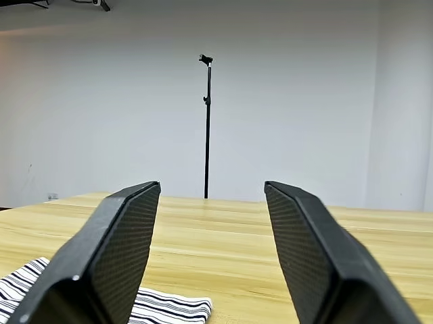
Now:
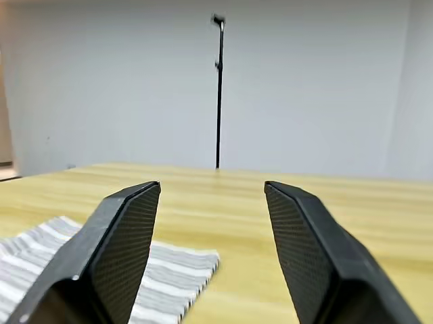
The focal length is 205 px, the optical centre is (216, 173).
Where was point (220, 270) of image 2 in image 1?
[212, 319]
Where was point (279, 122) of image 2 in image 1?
[265, 153]
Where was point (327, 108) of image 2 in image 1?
[308, 140]
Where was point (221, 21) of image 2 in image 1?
[209, 61]
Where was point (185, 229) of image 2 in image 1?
[174, 269]
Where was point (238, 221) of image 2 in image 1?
[229, 258]
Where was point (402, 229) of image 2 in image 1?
[391, 263]
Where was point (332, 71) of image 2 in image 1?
[310, 107]
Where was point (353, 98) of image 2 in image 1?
[331, 131]
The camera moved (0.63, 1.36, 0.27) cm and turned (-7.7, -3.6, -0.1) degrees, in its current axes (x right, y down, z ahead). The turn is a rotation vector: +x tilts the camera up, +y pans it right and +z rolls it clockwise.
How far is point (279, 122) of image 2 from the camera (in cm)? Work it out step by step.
Same point in image 1: (265, 153)
Lens distortion: small
Corrected for the turn = (265, 153) rotated by (7.7, 3.6, 0.1) degrees = (280, 124)
Shift in y = 124 - 122 = 2 px, too small to triangulate
Depth: about 169.1 cm
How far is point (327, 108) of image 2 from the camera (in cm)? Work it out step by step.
Same point in image 1: (308, 140)
Lens distortion: small
Corrected for the turn = (308, 140) rotated by (7.7, 3.6, 0.1) degrees = (327, 110)
Shift in y = 110 - 108 = 2 px, too small to triangulate
Depth: about 161.4 cm
